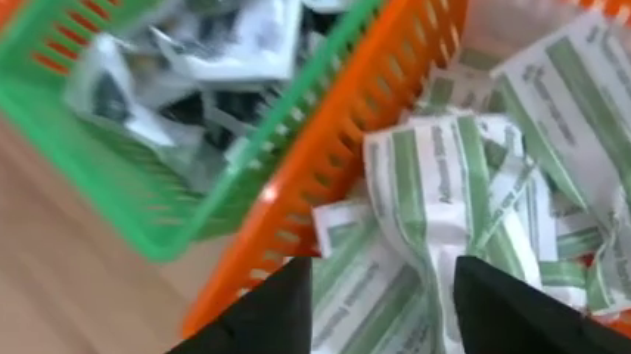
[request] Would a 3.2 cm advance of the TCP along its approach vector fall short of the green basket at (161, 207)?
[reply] Yes.
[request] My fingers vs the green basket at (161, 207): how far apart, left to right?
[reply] 7.3 cm left.
